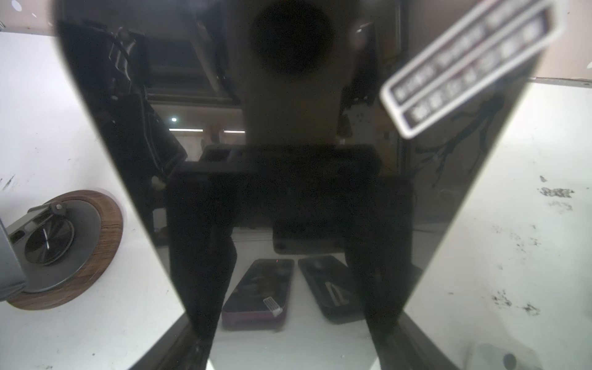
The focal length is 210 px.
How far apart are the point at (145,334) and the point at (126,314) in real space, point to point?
2.2 cm.
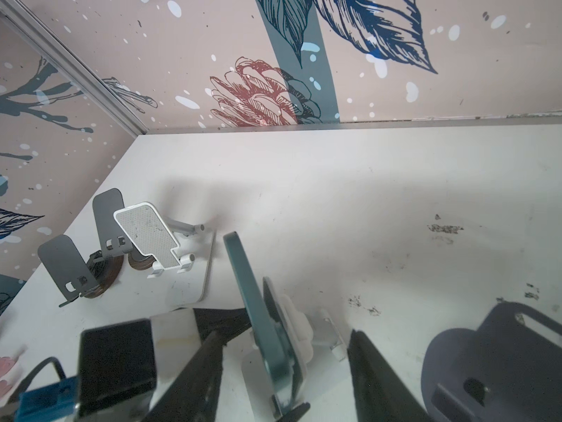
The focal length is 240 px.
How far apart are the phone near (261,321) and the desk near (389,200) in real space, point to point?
24.7 cm.
